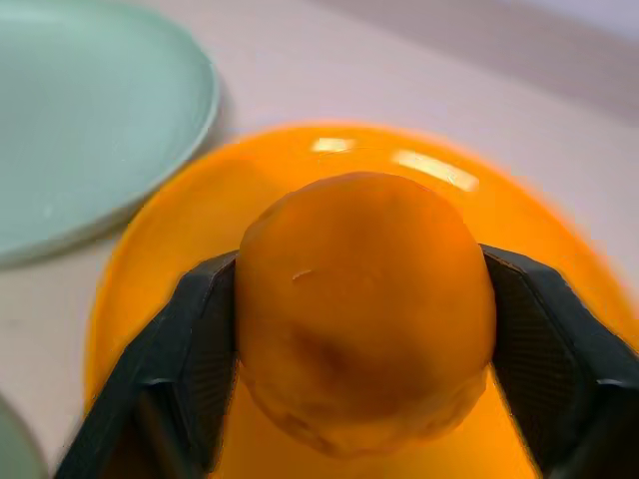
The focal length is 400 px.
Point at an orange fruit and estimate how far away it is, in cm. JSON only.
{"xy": [364, 298], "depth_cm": 7.4}
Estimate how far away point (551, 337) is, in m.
0.065
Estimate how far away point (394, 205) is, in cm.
8.2
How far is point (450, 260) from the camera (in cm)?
7.7
